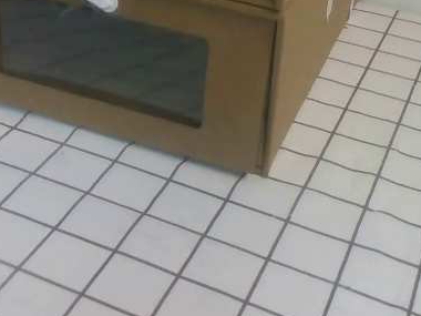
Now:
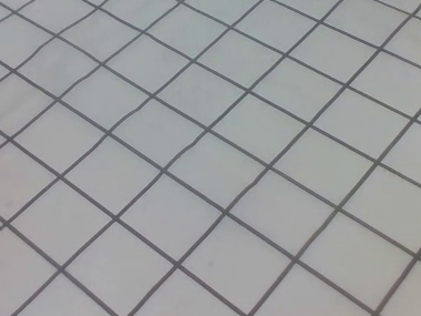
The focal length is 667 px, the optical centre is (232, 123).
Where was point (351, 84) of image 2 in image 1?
[87, 292]
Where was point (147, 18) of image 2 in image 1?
out of view
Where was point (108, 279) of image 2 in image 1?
out of view
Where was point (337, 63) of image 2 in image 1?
[72, 271]
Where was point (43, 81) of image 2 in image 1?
out of view
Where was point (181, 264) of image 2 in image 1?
out of view
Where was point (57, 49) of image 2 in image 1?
out of view
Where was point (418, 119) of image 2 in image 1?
out of view
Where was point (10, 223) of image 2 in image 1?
out of view
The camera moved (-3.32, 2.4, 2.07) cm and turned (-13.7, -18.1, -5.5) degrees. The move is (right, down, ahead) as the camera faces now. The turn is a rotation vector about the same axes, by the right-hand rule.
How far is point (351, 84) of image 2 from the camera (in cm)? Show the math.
In image 1: (87, 292)
Lens distortion: small
With the camera's turn undone = (87, 292) rotated by (13.7, 18.1, 5.5) degrees = (295, 122)
Disparity in x = 295 - 351 = -56 px
Pixels from centre = 295 - 232 = 63 px
Depth = (focal length * move right - pixels from centre * move ahead) / disparity = (667 * (-3.32) - 63 * 2.07) / (-56) = (-2214.44 - 130.41) / (-56) = -2344.85 / (-56) = 41.9 cm
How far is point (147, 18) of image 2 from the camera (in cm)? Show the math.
In image 1: out of view, so can't triangulate
Estimated depth: about 48.3 cm
